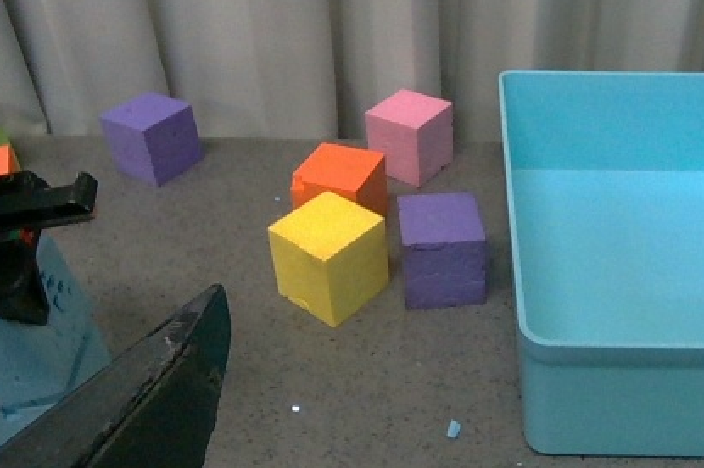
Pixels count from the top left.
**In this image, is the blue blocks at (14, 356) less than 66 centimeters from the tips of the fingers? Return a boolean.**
True

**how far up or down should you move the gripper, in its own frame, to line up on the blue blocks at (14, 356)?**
Down 18.0 centimeters

